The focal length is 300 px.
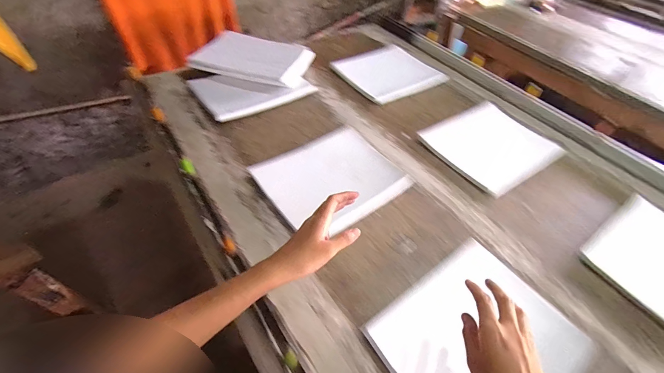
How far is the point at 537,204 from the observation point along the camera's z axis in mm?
636

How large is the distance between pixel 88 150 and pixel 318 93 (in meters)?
1.460

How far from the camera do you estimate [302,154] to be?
65.7cm

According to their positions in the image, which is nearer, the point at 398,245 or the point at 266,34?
the point at 398,245

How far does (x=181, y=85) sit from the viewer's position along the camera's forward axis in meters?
0.807

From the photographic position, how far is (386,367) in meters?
0.422

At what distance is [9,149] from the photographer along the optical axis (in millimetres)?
1360

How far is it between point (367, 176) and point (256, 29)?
4.860 ft

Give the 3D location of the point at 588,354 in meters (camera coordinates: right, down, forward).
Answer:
(0.359, 0.235, 0.424)

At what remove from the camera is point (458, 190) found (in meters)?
0.648

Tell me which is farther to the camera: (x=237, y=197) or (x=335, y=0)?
(x=335, y=0)

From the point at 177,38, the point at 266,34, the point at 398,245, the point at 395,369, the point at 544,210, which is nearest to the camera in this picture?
the point at 395,369

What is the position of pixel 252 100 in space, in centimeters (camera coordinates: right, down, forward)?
(-20.9, -22.7, 79.9)

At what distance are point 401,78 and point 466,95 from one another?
8.24 inches

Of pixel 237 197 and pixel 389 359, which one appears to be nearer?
pixel 389 359

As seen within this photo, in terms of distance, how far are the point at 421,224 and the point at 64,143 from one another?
1.784 metres

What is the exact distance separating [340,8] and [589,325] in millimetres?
2123

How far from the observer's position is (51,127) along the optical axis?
1426mm

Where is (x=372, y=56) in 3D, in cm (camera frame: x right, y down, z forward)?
(11.9, -38.5, 90.1)

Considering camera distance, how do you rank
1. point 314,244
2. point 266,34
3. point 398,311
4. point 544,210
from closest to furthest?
1. point 314,244
2. point 398,311
3. point 544,210
4. point 266,34

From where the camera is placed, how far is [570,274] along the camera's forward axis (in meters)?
0.545

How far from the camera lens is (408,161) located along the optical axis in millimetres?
685

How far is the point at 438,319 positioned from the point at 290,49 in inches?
31.45
